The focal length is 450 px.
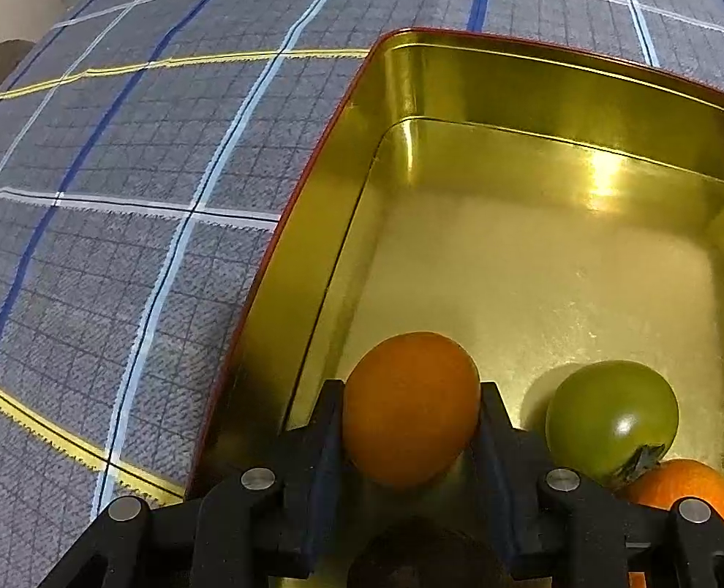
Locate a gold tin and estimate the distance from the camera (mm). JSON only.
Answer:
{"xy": [559, 103], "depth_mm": 150}

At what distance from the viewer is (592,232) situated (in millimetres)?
150

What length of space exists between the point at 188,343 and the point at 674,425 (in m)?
0.160

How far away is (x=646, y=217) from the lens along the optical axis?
149mm

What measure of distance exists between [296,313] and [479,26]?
0.641 ft

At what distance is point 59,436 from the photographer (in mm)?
150

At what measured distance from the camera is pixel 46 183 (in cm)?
21.7

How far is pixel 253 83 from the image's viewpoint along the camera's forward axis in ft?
0.712

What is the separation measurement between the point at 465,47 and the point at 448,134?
43 millimetres

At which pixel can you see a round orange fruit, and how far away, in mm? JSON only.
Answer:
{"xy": [412, 408], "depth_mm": 100}

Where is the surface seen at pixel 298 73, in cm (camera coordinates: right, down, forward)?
(-3.5, -11.5, 21.4)

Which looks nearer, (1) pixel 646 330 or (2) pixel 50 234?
(1) pixel 646 330

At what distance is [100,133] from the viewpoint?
8.85 inches

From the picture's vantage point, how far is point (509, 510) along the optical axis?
2.81 inches

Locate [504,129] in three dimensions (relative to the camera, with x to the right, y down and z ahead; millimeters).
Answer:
(58, -68, 170)

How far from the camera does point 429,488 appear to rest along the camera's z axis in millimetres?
125

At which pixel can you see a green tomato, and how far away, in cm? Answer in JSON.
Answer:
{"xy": [612, 423], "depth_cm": 9.5}

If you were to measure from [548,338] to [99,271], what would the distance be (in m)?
0.187

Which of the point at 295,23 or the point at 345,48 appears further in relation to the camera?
the point at 295,23

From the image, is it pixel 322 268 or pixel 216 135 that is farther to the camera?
pixel 216 135
